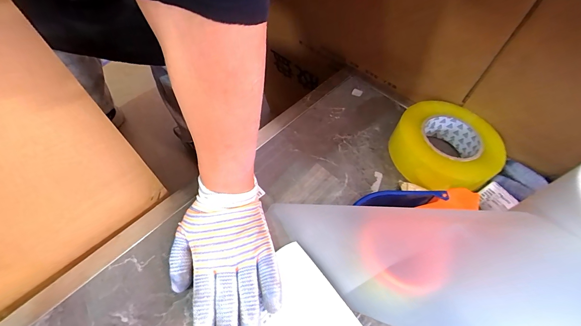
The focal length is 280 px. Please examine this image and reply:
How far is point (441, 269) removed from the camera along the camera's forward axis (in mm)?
243

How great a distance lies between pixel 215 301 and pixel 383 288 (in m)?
0.164

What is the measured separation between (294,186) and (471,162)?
0.768 ft

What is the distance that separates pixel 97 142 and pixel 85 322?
0.178 m

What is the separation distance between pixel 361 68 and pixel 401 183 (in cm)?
25.9

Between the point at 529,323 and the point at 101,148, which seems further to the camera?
the point at 101,148

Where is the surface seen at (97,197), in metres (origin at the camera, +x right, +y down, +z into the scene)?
(-0.202, 0.036, 0.295)

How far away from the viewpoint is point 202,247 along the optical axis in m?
0.291

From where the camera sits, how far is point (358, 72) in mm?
538

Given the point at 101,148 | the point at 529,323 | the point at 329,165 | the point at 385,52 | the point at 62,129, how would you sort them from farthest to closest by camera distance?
1. the point at 385,52
2. the point at 329,165
3. the point at 101,148
4. the point at 62,129
5. the point at 529,323

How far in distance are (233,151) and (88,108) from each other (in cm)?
13.9

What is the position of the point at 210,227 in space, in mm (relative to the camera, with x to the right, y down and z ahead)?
(-84, 68, 298)

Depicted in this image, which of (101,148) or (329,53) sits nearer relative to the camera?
(101,148)

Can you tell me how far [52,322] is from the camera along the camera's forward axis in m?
0.273

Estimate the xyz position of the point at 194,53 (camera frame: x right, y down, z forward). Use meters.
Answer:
(-0.062, -0.070, 0.182)

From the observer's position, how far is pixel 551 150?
38.8 cm

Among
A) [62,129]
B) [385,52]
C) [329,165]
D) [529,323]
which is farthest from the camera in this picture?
[385,52]

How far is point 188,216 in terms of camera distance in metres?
0.311

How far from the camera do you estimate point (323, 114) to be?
0.470 m

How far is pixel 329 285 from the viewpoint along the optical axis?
0.985 feet

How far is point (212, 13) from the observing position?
0.163 metres

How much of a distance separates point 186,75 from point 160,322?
0.244 metres

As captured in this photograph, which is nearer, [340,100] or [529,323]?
[529,323]
